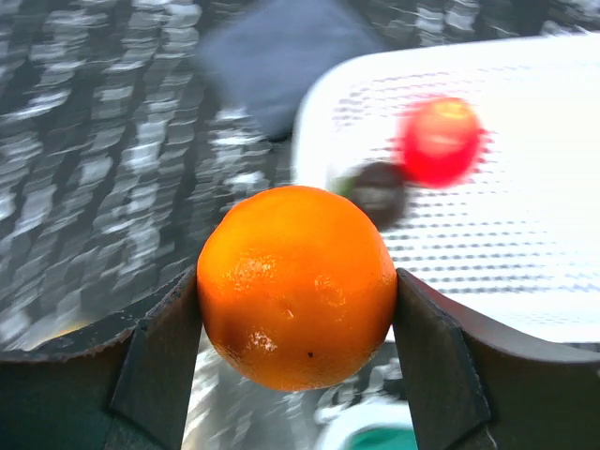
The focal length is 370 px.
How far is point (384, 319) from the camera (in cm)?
12.2
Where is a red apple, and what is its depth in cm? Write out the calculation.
Position in the image: (441, 141)
Edges: (440, 97), (440, 187)
Size in pixels = 187 − 97 = 90 px
True size ≈ 7.6 cm
Distance from the camera = focal length × true size ÷ size in pixels = 370 × 7.6 ÷ 90 = 31.2 cm
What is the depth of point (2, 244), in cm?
40.5
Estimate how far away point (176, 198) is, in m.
0.397
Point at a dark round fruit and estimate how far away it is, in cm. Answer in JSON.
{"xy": [375, 192], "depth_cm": 31.2}
